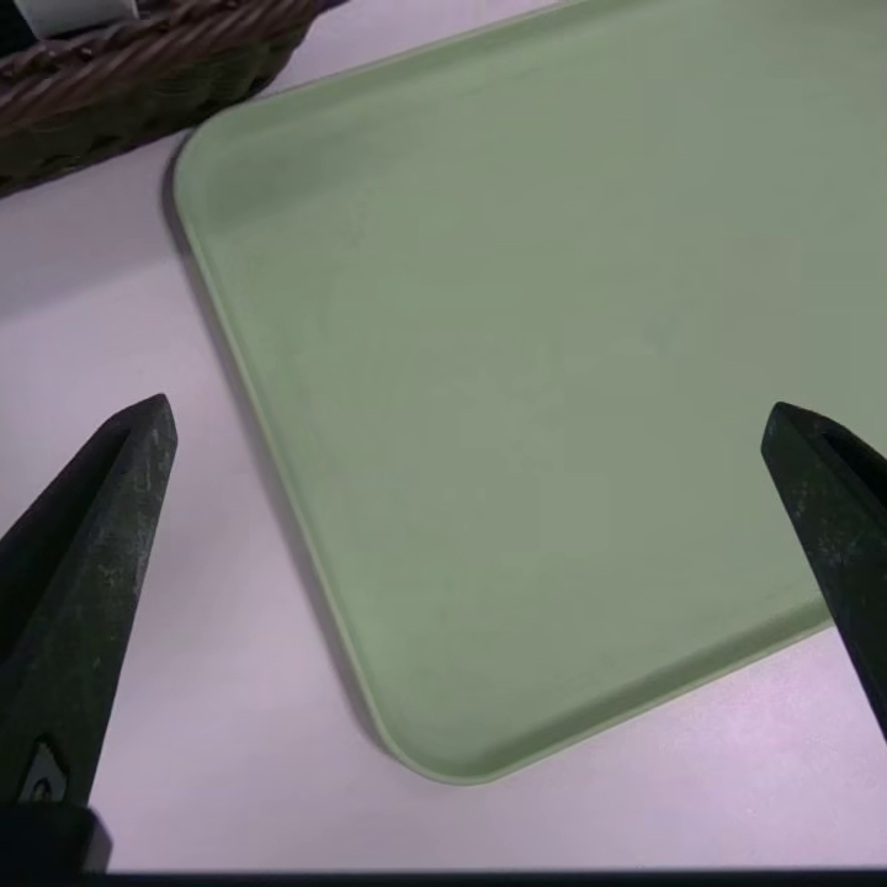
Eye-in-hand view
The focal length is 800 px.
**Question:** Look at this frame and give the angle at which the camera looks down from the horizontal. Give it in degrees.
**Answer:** ~78°

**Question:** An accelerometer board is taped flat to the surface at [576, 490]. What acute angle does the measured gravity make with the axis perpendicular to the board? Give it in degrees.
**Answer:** ~1°

